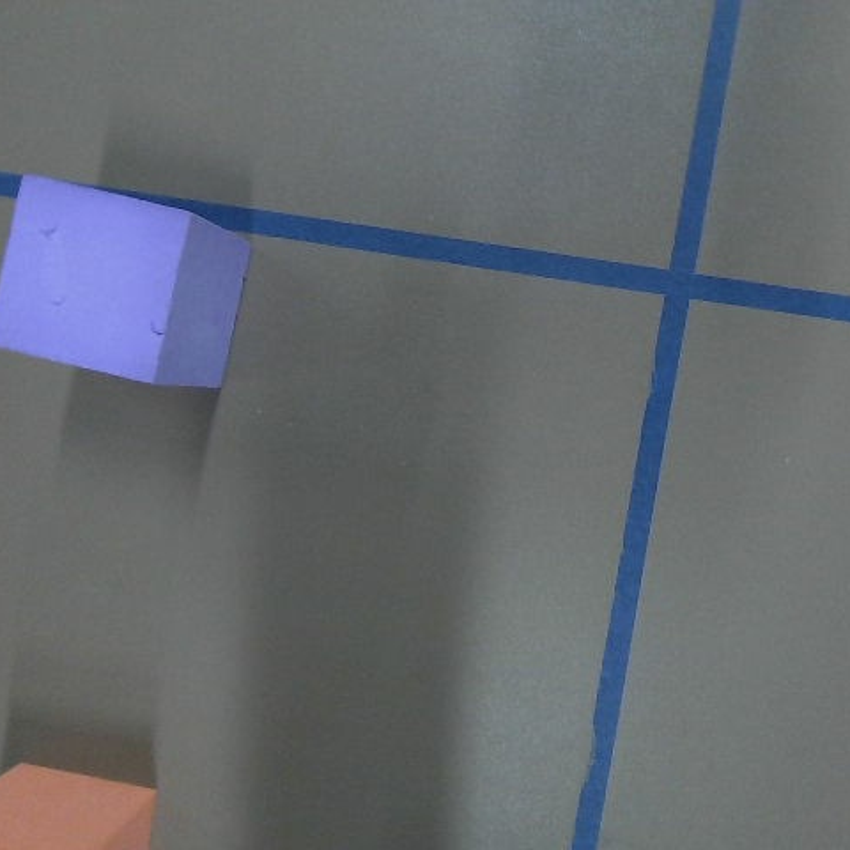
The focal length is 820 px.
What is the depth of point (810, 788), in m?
0.327
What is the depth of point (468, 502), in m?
0.331
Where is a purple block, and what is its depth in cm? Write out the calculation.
Pixel: (119, 282)
Edges: (100, 373), (139, 198)
Span in pixels = √((139 - 100)² + (373 - 198)²) = 179 px
Actual span ≈ 6.0 cm
Depth = focal length × actual span / span in pixels = 820 × 6.0 / 179 = 27.5 cm
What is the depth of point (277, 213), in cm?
33.1
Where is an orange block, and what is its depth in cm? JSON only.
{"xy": [41, 811], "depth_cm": 31.1}
